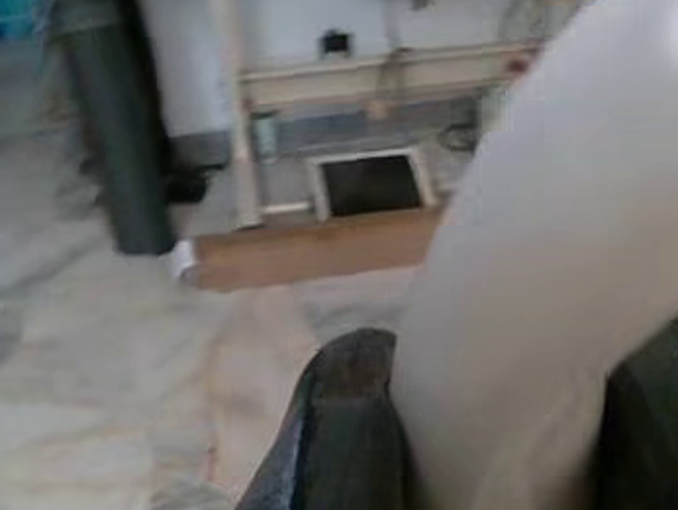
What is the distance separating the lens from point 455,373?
66 mm

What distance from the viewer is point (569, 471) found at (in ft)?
0.231

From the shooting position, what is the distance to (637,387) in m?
0.066

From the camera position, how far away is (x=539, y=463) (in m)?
0.069

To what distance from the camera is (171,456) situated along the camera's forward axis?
117.1cm

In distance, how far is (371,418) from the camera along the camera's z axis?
67 mm

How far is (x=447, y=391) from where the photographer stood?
0.220 ft

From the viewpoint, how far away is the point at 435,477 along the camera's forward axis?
73 millimetres

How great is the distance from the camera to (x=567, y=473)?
7.0 centimetres
